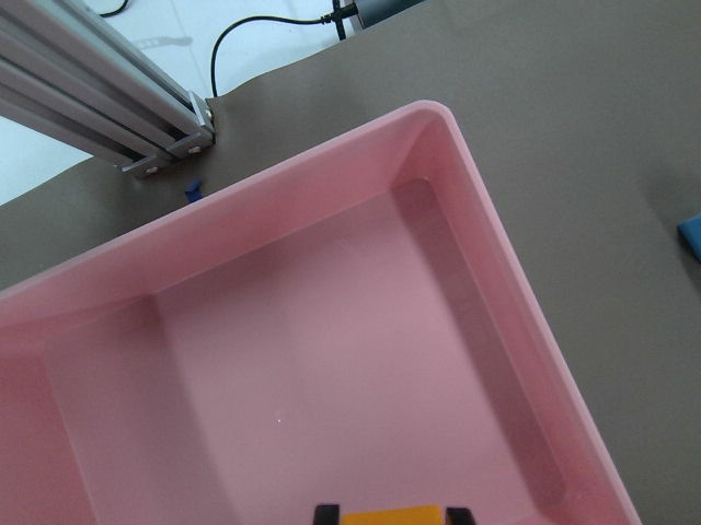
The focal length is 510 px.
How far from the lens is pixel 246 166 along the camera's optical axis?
1.154 ft

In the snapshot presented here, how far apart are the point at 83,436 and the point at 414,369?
9.28 inches

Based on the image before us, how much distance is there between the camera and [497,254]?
0.240m

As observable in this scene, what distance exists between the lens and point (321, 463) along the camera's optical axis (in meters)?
0.329

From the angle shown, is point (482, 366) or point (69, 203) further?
point (69, 203)

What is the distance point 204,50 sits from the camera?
479 millimetres

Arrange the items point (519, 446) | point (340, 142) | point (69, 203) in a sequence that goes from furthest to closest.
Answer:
point (69, 203) → point (519, 446) → point (340, 142)

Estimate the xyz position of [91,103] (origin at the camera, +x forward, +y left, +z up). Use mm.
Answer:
(256, 132, 80)

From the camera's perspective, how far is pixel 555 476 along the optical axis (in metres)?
0.309

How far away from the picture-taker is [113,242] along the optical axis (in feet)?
0.826

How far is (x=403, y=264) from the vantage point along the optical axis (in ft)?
1.086

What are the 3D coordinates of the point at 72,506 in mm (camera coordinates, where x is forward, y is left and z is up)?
(336, 186, -164)

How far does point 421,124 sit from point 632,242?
16.5 centimetres

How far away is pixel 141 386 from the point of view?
0.350 meters

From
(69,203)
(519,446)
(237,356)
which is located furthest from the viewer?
(69,203)

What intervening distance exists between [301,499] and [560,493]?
16.1 cm

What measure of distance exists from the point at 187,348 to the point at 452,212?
200 millimetres

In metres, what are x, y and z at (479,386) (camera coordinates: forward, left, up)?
(0.319, -0.080, -0.079)

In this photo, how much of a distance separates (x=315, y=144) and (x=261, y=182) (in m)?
0.112

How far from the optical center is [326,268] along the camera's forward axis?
0.338m

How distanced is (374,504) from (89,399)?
0.209 metres

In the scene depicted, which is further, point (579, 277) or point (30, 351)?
point (30, 351)

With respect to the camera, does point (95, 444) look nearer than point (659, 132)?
No
